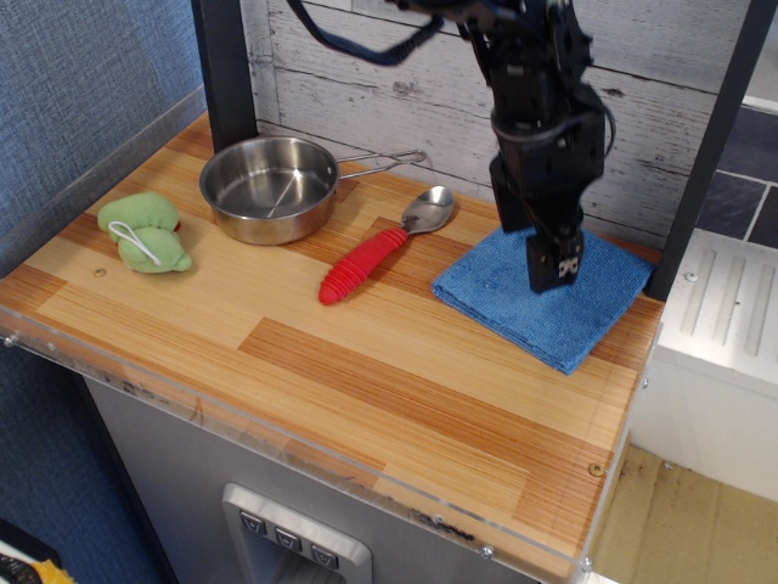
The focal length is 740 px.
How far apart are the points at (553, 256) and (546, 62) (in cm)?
10.7
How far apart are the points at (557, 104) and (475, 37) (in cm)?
5.6
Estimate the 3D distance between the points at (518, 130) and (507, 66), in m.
0.034
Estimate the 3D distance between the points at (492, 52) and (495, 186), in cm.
10.3
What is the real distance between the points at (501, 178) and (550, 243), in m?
0.065
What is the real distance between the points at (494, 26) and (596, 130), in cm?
9.7
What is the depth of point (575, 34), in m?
0.342
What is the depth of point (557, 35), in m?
0.323
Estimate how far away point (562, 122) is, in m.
0.367
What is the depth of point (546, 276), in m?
0.418
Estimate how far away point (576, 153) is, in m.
0.388
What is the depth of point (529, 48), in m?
0.353
